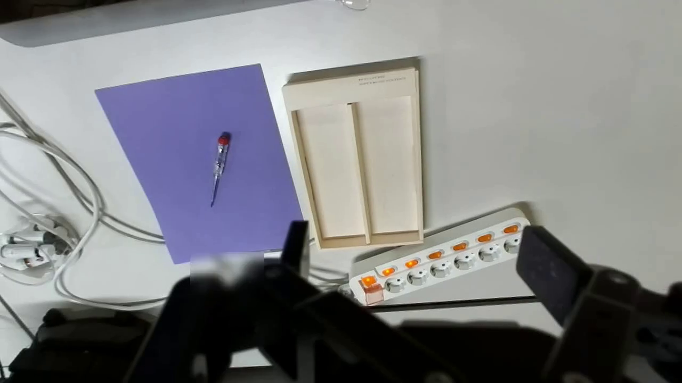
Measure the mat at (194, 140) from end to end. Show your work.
Physical size: about 31.9 cm
Edges: (177, 76), (225, 252)
Size in the image = sqrt((225 - 177)^2 + (252 - 76)^2) = 182 px
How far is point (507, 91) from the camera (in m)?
0.546
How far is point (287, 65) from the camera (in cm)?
54.5
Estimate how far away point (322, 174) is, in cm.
63.2
